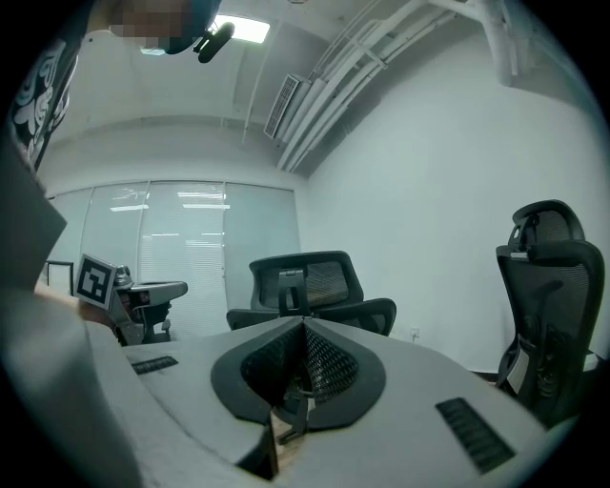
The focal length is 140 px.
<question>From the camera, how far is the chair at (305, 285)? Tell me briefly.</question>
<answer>Looks like 28.3 cm.</answer>
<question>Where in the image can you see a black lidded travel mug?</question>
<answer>The camera can't see the black lidded travel mug from here.</answer>
